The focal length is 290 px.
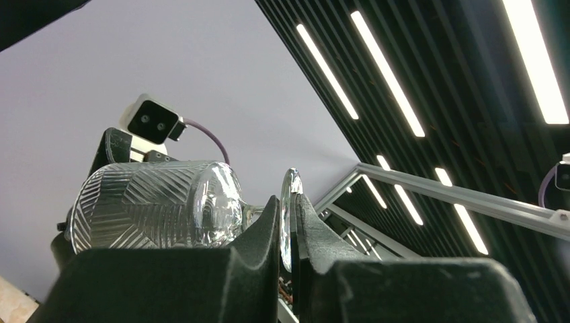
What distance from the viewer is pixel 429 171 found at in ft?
8.76

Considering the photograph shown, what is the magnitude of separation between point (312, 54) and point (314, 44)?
114 mm

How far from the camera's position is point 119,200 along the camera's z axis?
0.462ft

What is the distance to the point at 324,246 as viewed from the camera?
0.08 metres

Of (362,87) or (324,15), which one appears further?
(362,87)

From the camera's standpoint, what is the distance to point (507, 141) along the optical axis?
1.80 meters

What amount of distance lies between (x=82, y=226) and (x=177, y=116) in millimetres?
204

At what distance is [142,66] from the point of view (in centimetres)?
76.4

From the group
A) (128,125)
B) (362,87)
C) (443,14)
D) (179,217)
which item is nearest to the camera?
(179,217)

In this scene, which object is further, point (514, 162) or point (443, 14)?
point (514, 162)

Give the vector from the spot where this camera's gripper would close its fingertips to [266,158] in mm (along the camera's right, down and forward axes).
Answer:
(-72, -29, 753)

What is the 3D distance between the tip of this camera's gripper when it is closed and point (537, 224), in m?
0.56

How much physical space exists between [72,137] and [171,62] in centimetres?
32.0

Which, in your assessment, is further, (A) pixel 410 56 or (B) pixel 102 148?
(A) pixel 410 56

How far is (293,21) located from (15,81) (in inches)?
98.16

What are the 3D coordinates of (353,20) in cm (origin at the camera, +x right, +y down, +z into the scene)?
(46.8, -103.8, 212.7)

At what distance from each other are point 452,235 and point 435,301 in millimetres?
3799

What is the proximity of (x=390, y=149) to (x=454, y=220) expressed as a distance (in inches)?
39.72

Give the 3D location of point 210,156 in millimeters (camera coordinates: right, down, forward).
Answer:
(-232, -15, 855)

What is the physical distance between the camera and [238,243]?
0.09 m

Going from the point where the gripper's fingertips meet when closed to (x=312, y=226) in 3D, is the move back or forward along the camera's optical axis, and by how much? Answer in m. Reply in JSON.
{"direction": "back", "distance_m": 0.052}

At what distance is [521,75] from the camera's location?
4.889ft

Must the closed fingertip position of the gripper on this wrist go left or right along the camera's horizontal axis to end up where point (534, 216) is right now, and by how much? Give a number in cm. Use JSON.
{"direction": "right", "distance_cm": 42.9}

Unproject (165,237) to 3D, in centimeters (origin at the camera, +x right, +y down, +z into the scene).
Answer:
(-5.7, 3.5, 13.3)

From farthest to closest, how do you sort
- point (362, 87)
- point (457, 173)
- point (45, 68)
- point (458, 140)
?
point (362, 87), point (457, 173), point (458, 140), point (45, 68)

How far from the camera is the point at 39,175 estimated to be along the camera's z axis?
736 millimetres

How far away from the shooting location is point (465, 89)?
5.927 ft
